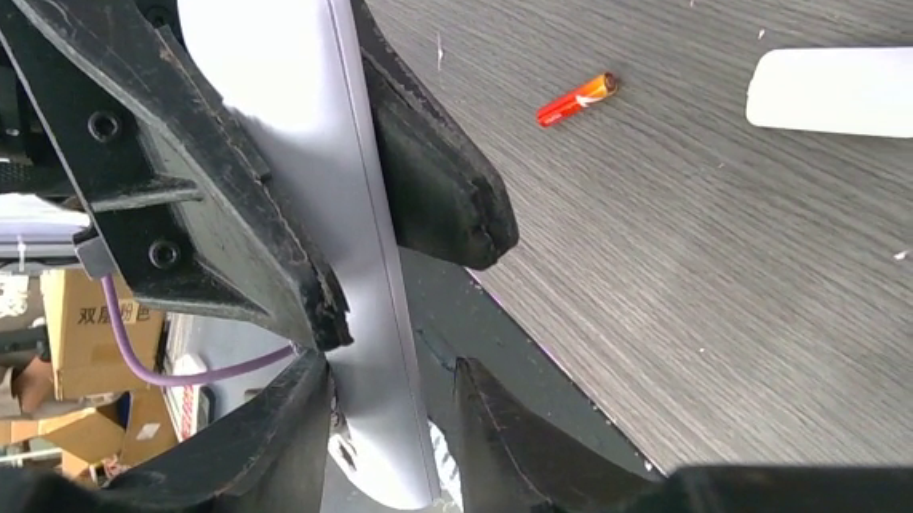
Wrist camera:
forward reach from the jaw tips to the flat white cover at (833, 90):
10.5 cm.
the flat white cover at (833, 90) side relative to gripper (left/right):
Right.
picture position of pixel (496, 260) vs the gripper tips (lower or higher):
Higher.
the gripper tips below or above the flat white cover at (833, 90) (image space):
Below.
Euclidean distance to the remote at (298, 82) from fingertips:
7.5 cm.
